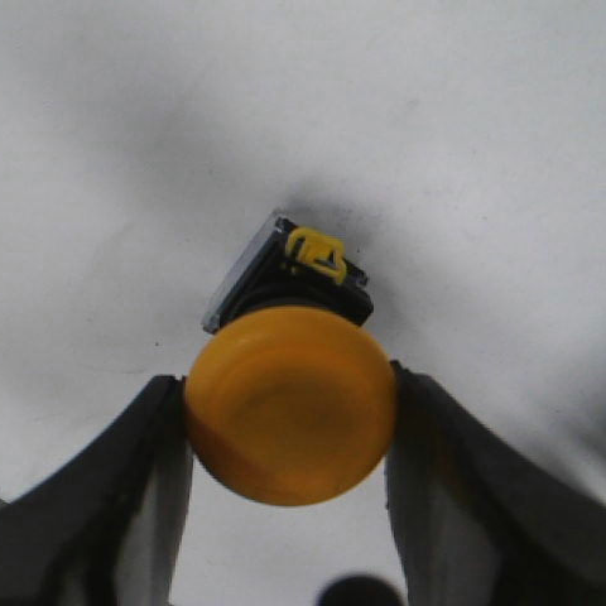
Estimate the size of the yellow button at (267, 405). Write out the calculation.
Physical size ~ 3.9 cm
Edge pixels: (186, 405), (394, 405)
Size in pixels = 394 - 186 = 208 px
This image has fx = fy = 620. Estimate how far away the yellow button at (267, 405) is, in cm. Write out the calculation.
Distance = focal length * physical size / size in pixels = 620 * 3.9 / 208 = 11.6 cm
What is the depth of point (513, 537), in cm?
7.0
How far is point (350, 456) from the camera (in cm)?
11.4
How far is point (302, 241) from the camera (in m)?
0.141
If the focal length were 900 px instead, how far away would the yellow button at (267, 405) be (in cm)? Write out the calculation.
Distance = focal length * physical size / size in pixels = 900 * 3.9 / 208 = 16.9 cm
